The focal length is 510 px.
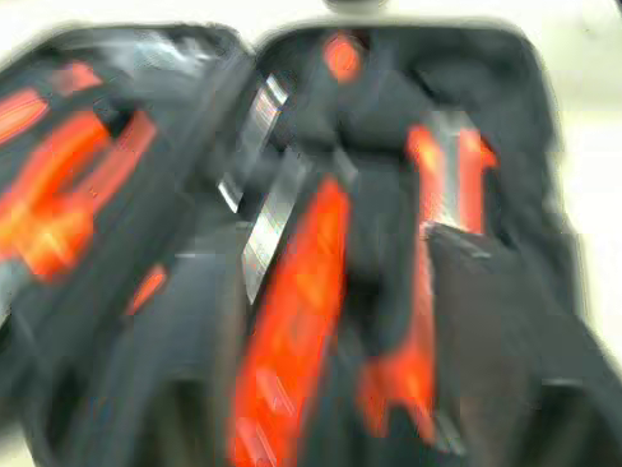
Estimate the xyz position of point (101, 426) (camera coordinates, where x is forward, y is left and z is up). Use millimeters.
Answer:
(72, 30, -28)

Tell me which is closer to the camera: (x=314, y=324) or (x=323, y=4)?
(x=314, y=324)

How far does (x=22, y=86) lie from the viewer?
0.27 m

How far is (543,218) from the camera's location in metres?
0.16

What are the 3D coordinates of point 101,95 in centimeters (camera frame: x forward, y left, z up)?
(25.3, 10.9, 7.2)

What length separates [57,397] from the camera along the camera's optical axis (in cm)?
14.2

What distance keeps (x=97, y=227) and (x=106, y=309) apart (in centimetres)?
3.8

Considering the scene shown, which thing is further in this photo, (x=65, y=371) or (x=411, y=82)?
(x=411, y=82)

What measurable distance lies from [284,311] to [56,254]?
0.284 ft

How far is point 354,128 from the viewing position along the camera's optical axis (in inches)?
8.28

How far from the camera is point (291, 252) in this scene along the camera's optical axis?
0.17 metres

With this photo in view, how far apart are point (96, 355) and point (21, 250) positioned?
0.189 ft

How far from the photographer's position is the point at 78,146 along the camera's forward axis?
22.4cm

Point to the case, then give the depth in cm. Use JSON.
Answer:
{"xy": [310, 291], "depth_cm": 15.2}

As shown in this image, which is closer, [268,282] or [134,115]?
[268,282]

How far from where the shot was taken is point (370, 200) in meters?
0.18

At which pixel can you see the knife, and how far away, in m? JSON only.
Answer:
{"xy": [291, 329], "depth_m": 0.142}

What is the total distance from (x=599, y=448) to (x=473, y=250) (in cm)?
3.4

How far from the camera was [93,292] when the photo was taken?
0.16m
